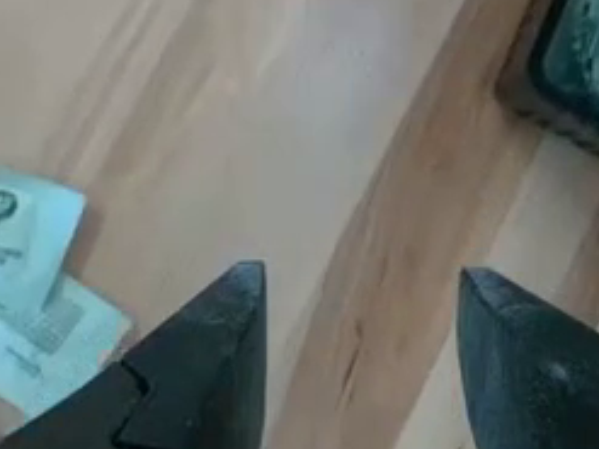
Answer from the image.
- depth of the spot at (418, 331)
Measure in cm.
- It's roughly 23.9 centimetres from the lens.
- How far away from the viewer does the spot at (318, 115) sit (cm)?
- 23.6 centimetres or so.
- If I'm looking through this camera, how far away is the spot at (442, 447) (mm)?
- It's 239 millimetres away.
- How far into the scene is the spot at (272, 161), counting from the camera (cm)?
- 23.2 centimetres, roughly.
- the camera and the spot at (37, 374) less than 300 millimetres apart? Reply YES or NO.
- YES
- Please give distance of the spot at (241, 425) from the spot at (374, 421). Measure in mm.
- I'd say 159 millimetres.
